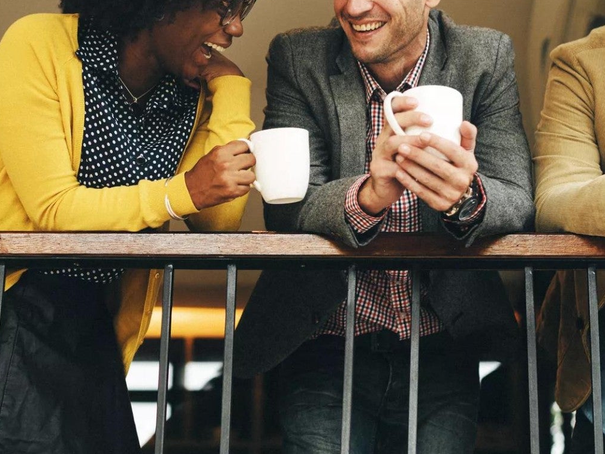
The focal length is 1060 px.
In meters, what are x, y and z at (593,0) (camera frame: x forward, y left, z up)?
(3.96, -1.08, 0.84)

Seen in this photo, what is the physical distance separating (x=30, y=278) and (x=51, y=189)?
176 millimetres

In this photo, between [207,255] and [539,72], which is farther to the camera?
[539,72]

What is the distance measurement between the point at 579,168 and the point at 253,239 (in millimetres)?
620

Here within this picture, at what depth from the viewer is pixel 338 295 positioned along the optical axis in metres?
1.81

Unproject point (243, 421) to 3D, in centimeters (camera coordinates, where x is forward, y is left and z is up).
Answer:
(540, 30, -99)

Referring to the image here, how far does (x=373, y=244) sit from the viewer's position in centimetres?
160

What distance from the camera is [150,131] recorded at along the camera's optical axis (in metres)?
1.91

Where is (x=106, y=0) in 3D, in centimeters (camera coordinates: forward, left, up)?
(189, 35, 41)

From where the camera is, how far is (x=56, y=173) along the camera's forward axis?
171 cm

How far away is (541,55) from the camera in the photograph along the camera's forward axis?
4.33 m

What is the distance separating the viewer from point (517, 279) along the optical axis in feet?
17.5

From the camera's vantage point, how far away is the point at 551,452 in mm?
4809

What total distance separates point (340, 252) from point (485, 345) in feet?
1.53

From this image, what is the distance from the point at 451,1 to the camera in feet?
14.5

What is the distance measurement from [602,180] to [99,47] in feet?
2.91

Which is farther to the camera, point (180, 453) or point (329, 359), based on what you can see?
point (180, 453)

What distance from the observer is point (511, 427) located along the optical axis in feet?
17.1

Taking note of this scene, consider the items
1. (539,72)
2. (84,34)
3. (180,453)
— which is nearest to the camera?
(84,34)

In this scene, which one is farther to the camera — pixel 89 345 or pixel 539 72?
pixel 539 72

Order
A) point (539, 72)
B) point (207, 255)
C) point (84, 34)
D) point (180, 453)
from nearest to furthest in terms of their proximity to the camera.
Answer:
point (207, 255), point (84, 34), point (539, 72), point (180, 453)

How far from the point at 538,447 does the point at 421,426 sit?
0.34 m

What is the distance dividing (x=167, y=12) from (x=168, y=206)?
1.35 feet
